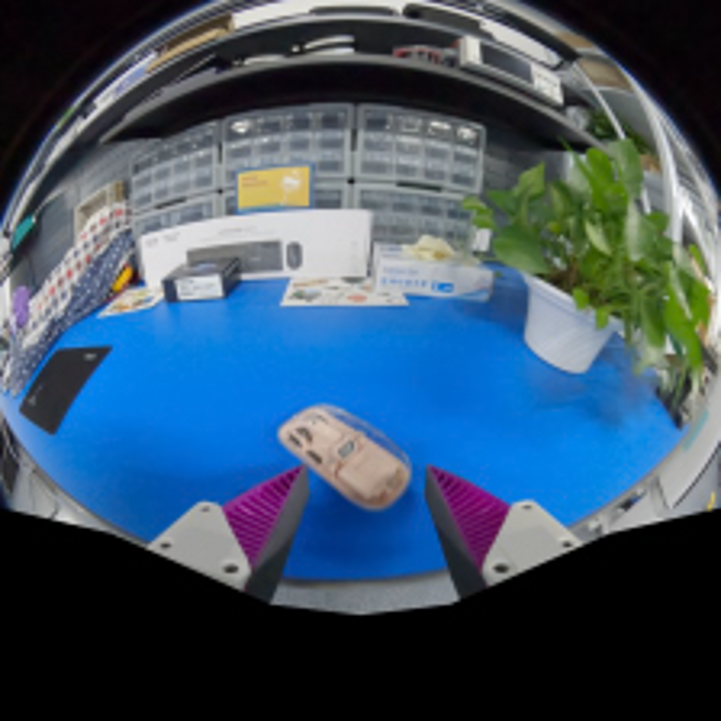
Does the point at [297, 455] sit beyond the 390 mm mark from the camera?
No
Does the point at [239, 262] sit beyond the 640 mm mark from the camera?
No
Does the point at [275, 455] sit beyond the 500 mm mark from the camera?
No
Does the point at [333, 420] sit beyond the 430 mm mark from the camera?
No
